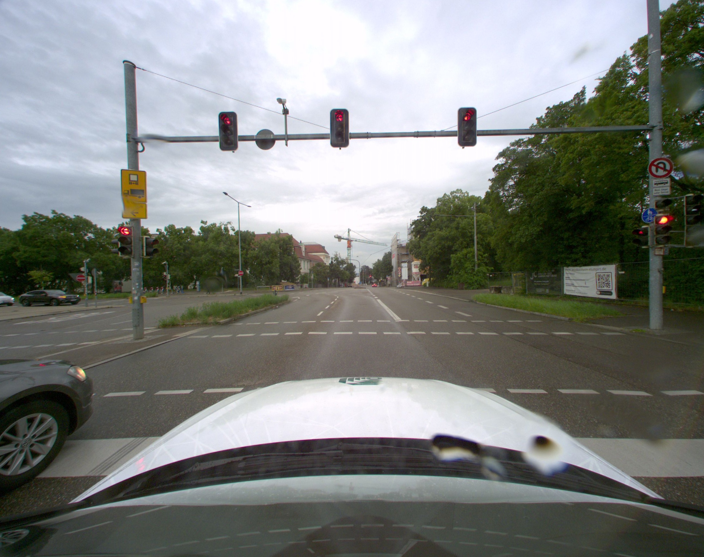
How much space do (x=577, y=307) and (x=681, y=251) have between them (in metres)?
4.92

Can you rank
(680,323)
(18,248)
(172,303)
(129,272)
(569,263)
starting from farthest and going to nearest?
(129,272) → (18,248) → (172,303) → (569,263) → (680,323)

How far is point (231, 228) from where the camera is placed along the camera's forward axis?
52877 mm

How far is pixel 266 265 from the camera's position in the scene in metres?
50.0

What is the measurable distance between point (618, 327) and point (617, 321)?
3.25ft

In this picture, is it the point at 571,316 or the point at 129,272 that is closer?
the point at 571,316

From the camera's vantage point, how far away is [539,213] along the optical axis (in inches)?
693

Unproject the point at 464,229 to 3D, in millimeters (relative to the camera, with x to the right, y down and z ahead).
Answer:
(15114, -6629, 37071)

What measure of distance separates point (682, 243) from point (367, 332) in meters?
9.04

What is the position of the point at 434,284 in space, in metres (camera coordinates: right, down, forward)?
(13.73, 1.32, 46.55)

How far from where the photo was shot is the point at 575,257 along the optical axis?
51.2 feet

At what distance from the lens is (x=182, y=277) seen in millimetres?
48268

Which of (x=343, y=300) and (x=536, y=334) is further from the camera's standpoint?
(x=343, y=300)

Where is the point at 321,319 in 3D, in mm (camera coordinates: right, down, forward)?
(-1341, 1613, 10016)

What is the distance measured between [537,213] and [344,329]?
13477 mm

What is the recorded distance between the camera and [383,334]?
7.30m

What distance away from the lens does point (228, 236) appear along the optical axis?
5058cm

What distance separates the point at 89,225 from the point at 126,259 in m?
7.27

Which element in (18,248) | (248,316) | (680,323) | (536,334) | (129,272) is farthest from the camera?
(129,272)

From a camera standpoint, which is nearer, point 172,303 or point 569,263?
point 569,263

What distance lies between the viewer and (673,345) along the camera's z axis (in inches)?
235

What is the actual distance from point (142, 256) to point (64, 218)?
10.9 meters

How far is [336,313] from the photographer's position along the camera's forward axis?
12115mm
